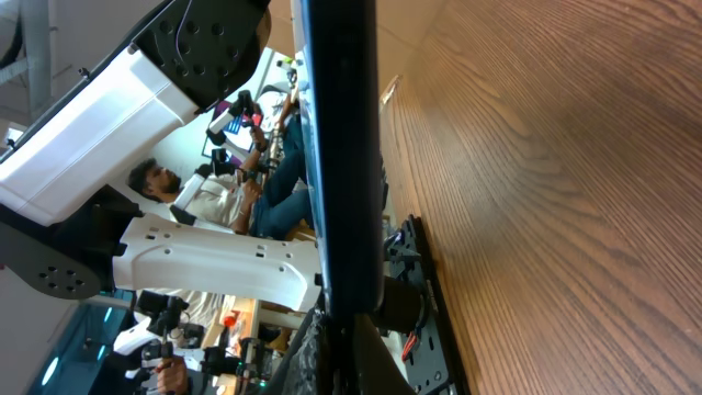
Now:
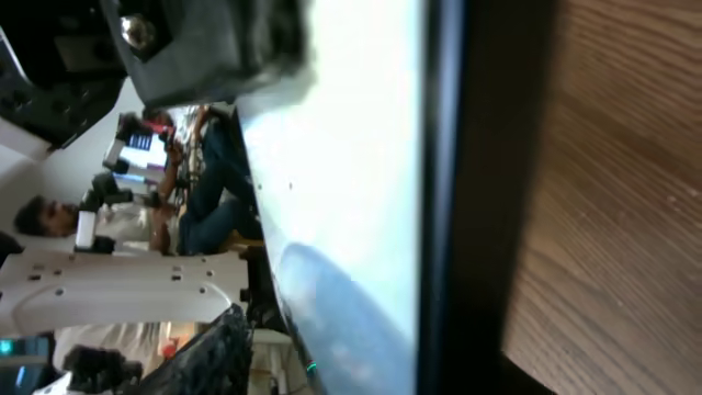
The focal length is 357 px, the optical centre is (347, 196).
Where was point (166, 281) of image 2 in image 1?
[251, 256]
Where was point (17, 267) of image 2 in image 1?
[138, 226]
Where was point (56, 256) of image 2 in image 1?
[167, 223]
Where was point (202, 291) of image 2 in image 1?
[281, 269]
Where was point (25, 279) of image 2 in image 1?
[144, 237]
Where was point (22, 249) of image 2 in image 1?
[143, 214]
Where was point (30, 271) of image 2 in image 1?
[147, 231]
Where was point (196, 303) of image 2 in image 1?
[275, 280]
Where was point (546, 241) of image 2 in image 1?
[658, 294]
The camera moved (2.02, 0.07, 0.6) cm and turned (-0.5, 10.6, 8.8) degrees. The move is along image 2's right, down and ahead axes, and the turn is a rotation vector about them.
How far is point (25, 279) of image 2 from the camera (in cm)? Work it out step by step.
Match in image 1: (144, 237)
Lens distortion: small
Corrected for the turn = (144, 237) rotated by (0.5, -10.6, -8.8) degrees = (56, 279)
Disparity in x = 56 − 25 = 31 px
Pixels from centre = 56 − 347 = -291 px
Depth = (focal length × move right − pixels from centre × move ahead) ÷ disparity = (357 × 2.02 − (-291) × 0.6) ÷ 31 = (721.14 − (-174.6)) ÷ 31 = 895.74 ÷ 31 = 28.9 cm
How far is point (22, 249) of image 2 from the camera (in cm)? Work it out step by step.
Match in image 1: (143, 214)
Lens distortion: small
Corrected for the turn = (143, 214) rotated by (0.5, -10.6, -8.8) degrees = (50, 254)
Disparity in x = 50 − 22 = 28 px
Pixels from centre = 50 − 347 = -297 px
Depth = (focal length × move right − pixels from centre × move ahead) ÷ disparity = (357 × 2.02 − (-297) × 0.6) ÷ 28 = (721.14 − (-178.2)) ÷ 28 = 899.34 ÷ 28 = 32.1 cm
